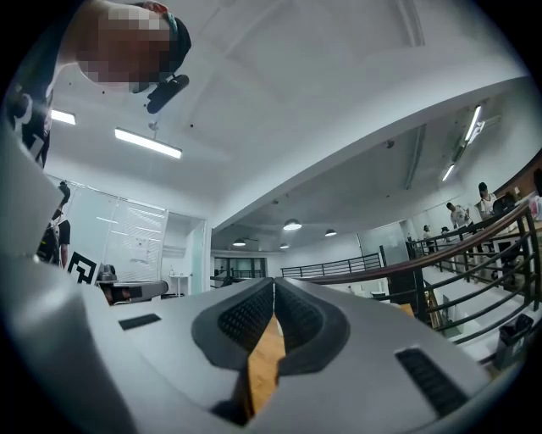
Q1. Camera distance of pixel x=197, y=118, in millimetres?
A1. I'd say 1908mm.

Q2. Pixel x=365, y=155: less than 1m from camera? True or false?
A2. False

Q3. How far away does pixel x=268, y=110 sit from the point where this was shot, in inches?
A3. Around 79.3in.

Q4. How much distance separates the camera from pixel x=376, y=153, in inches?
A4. Around 103.2in.

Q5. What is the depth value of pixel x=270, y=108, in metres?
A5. Its depth is about 1.983m.

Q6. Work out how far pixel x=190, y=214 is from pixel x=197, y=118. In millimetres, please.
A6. They're about 2092mm apart.

